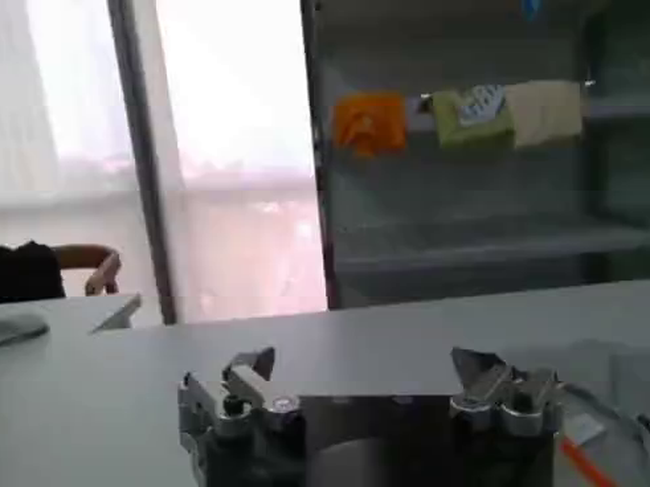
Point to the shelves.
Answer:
(482, 237)

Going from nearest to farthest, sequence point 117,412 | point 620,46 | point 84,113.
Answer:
point 117,412
point 620,46
point 84,113

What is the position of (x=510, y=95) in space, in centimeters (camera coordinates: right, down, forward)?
(47.8, -38.0, 111.1)

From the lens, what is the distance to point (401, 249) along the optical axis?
124.6cm

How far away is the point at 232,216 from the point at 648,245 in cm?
141.8

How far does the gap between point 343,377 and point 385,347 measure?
0.082m

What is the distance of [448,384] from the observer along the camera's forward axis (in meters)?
0.424

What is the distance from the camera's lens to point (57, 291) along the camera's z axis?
1.604m

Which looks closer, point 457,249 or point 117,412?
point 117,412

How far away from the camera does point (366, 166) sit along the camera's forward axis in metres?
1.508

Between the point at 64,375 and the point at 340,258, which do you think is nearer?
the point at 64,375

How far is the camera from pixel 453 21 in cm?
141.2

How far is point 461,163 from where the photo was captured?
59.24 inches

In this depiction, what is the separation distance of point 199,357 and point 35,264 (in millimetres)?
1380

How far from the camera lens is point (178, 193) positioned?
1786mm

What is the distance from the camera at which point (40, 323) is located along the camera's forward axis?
68.7cm

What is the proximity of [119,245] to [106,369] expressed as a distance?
4.729 ft

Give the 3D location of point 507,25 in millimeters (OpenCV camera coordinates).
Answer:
(611, -727, 1440)
